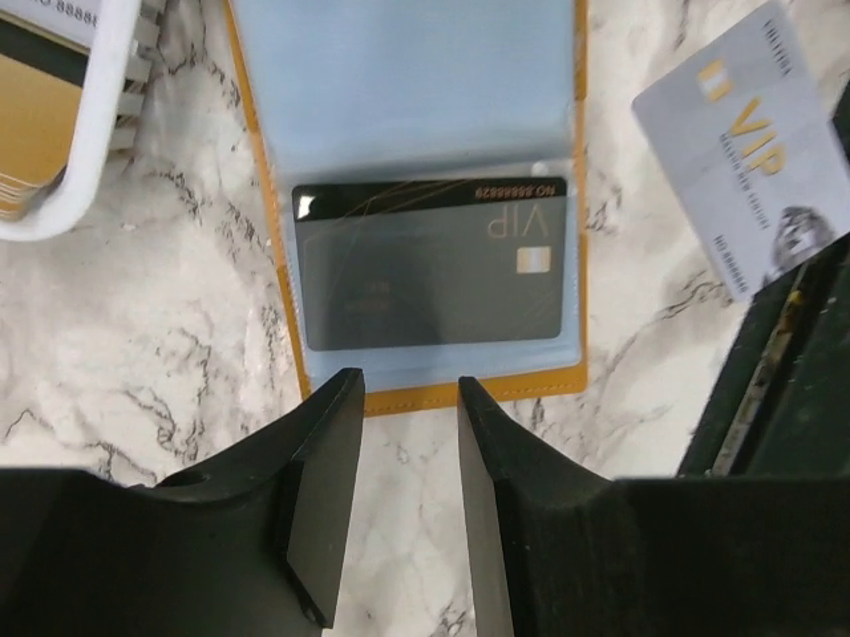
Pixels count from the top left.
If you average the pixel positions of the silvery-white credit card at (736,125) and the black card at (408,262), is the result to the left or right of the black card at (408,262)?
Right

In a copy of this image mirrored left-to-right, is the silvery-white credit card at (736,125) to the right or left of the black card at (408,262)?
Left

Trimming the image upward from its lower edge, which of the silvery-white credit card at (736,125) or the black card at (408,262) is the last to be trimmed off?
The silvery-white credit card

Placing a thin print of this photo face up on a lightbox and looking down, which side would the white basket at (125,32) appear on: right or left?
Left

